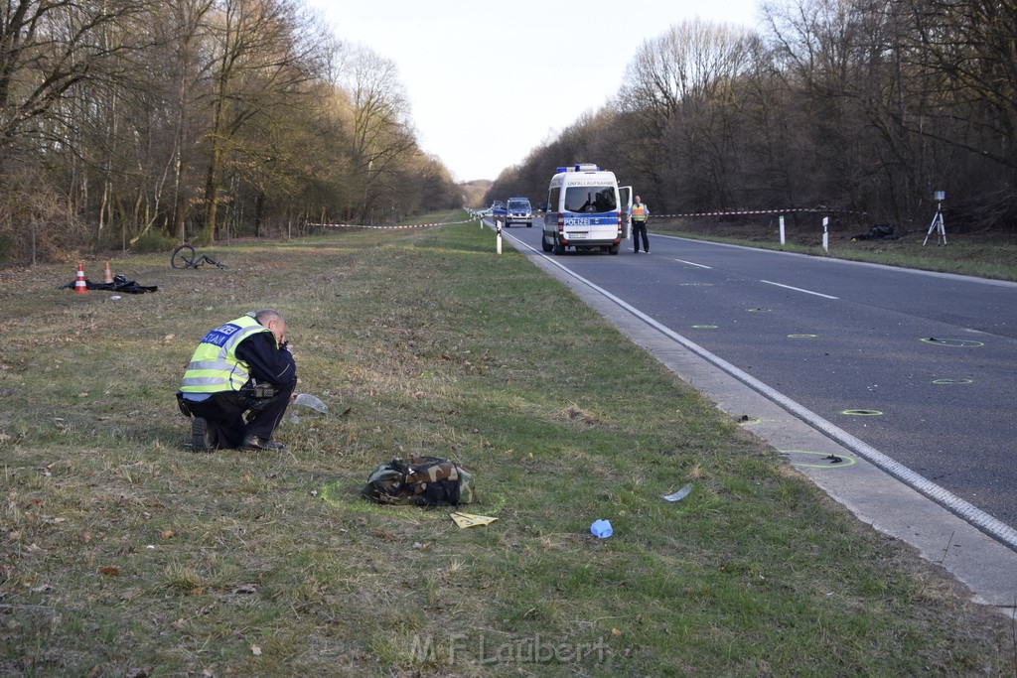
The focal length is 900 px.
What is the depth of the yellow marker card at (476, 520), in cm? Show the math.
Edge pixels: (450, 514), (496, 520)
Actual size ≈ 25.9 cm
Size in the image = √((496 − 450)² + (520 − 514)²) = 46 px
Distance = focal length × actual size ÷ size in the image = 900 × 25.9 ÷ 46 = 506.7 cm
